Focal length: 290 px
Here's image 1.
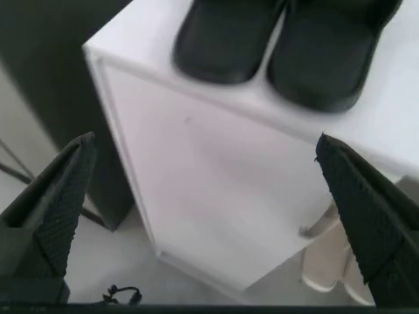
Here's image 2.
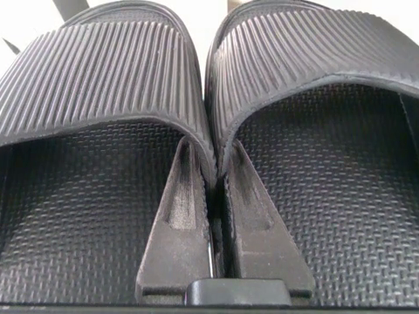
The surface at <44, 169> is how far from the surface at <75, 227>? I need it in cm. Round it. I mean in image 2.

3cm

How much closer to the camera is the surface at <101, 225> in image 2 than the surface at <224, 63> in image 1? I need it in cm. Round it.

15cm

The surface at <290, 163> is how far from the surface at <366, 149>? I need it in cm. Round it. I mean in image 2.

4cm

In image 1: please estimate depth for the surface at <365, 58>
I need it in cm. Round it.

27cm

